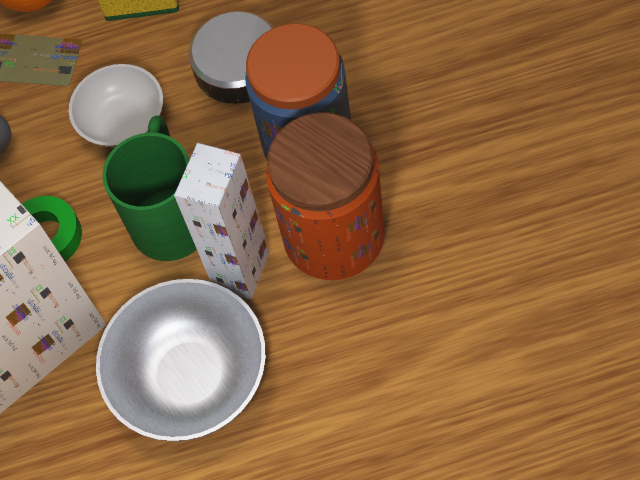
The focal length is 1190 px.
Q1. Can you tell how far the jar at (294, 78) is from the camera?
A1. 37.5 inches from the camera.

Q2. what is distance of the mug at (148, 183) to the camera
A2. Looks like 41.1 inches.

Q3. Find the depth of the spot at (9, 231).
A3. 33.1 inches.

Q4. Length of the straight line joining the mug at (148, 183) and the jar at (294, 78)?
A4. It comes to 7.0 inches.

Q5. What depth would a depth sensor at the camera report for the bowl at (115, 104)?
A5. Close to 43.6 inches.

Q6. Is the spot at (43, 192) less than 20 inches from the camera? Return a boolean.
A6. False

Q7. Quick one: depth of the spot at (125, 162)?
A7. 39.3 inches or so.

